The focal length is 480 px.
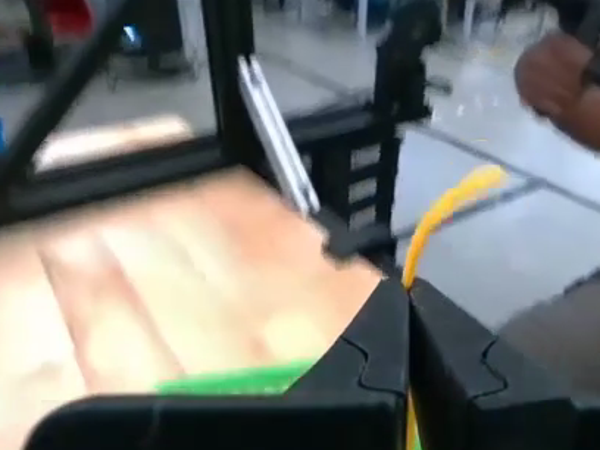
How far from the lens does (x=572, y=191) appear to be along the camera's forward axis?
7.027 feet

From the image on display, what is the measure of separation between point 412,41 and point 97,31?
341 mm

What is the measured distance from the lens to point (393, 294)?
3.71 inches

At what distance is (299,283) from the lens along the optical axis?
347 mm

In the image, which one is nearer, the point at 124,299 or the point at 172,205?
the point at 124,299

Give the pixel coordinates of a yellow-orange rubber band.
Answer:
(444,203)

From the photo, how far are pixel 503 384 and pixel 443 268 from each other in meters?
1.71

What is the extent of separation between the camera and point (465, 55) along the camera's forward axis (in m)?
4.36

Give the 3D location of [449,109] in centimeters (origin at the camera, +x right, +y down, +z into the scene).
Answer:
(101.2, -78.4, 312.2)

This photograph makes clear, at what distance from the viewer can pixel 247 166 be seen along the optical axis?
1.632 feet

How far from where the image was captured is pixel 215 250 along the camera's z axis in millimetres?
383

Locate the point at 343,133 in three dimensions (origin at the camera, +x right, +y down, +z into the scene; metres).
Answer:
(0.051, -0.106, 0.549)

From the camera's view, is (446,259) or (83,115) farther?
(83,115)

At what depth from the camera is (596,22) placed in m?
0.45

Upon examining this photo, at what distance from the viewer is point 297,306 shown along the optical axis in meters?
0.33

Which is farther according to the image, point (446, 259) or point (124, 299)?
point (446, 259)

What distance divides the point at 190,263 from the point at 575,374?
17.15 inches

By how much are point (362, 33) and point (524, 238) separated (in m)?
3.50
